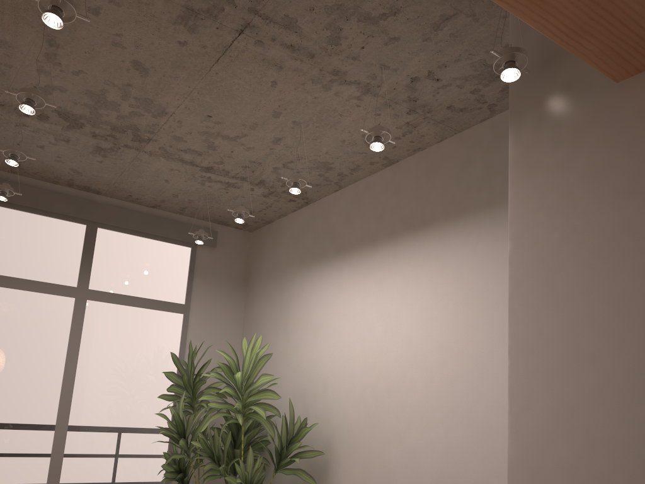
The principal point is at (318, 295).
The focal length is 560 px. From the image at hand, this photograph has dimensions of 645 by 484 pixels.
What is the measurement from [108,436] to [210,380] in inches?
42.8

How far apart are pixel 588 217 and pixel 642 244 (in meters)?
0.23

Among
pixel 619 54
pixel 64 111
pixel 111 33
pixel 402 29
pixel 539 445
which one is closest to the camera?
pixel 619 54

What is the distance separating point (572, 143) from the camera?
81.3 inches

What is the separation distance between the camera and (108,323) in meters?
5.15

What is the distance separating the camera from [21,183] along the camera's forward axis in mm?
4900

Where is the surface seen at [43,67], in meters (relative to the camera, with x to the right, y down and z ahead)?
(-1.58, -1.31, 3.20)

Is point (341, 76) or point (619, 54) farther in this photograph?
point (341, 76)

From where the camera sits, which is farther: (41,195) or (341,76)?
(41,195)

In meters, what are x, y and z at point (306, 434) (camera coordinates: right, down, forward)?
(-0.09, 1.02, 4.10)

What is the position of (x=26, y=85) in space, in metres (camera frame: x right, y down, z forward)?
(-1.78, -1.29, 3.40)

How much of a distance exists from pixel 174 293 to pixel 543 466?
4262 mm

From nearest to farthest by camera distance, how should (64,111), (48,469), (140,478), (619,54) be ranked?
(619,54) < (64,111) < (48,469) < (140,478)

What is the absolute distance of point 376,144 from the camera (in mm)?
2832

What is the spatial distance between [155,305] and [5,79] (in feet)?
8.19

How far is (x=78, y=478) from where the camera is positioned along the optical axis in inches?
191

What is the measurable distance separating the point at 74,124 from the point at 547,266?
3.30m

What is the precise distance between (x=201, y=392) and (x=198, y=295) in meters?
1.11

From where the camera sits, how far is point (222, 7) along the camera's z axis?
8.53 ft

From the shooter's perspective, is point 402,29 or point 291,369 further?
point 291,369

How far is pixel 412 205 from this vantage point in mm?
3887

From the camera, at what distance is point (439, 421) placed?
3.35 metres

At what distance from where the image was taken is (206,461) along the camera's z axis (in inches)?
217
